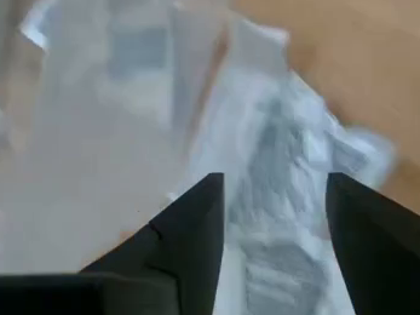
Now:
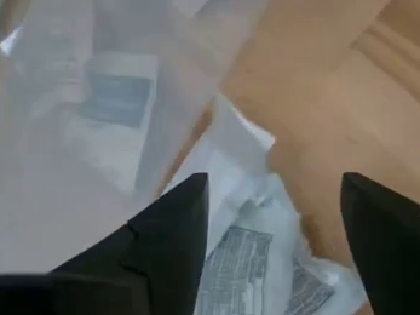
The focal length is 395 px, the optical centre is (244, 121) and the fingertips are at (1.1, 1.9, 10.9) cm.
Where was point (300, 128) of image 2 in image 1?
[310, 23]
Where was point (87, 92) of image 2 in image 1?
[114, 50]
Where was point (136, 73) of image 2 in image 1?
[151, 23]
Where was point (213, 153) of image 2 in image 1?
[235, 74]
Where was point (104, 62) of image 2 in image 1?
[123, 21]
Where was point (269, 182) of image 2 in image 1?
[290, 78]
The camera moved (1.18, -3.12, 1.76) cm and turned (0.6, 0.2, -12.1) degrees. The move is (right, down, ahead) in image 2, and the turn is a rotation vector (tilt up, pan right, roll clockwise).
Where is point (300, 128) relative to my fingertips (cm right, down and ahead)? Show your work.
Match in image 1: (310, 23)
Lens distortion: small
With the camera's turn undone = (310, 23) rotated by (-0.6, -0.2, 12.1) degrees = (327, 43)
Shift in y = 43 - 128 = -85 px
Pixels from centre = 43 - 121 = -78 px
Depth = (focal length × move down - pixels from centre × move ahead) / shift = (395 × (-3.12) - (-78) × 1.76) / (-85) = (-1232.4 - (-137.28)) / (-85) = -1095.12 / (-85) = 12.9 cm
Right of the camera = (x - centre x) × depth / focal length = (300 - 244) × 12.9 / 395 = 1.8 cm
Down from the camera = (y - centre y) × depth / focal length = (128 - 121) × 12.9 / 395 = 0.2 cm
From the fingertips = (right, down, depth) - fingertips = (1.8, 0.2, 12.9) - (1.1, 1.9, 10.9) = (0.7, -1.7, 2.0) cm
Between the fingers? no
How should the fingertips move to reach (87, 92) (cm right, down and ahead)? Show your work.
Match in image 1: (114, 50)
Lens distortion: small
With the camera's turn undone = (114, 50) rotated by (-0.6, -0.2, 12.1) degrees = (130, 28)
Shift in y = 28 - 92 = -64 px
Pixels from centre = 28 - 121 = -93 px
Depth = (focal length × move down - pixels from centre × move ahead) / shift = (395 × (-3.12) - (-93) × 1.76) / (-64) = (-1232.4 - (-163.68)) / (-64) = -1068.72 / (-64) = 16.7 cm
Right of the camera = (x - centre x) × depth / focal length = (87 - 244) × 16.7 / 395 = -6.6 cm
Down from the camera = (y - centre y) × depth / focal length = (92 - 121) × 16.7 / 395 = -1.2 cm
From the fingertips = (right, down, depth) - fingertips = (-6.6, -1.2, 16.7) - (1.1, 1.9, 10.9) = (-7.7, -3.1, 5.8) cm
Between the fingers? no
